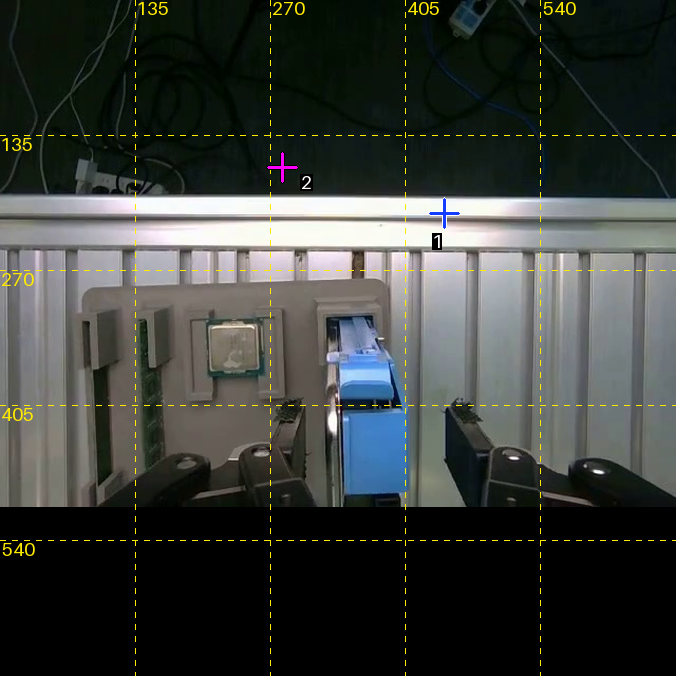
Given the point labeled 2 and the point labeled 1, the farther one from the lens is the point labeled 2.
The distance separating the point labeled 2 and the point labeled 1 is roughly 85.3 centimetres.
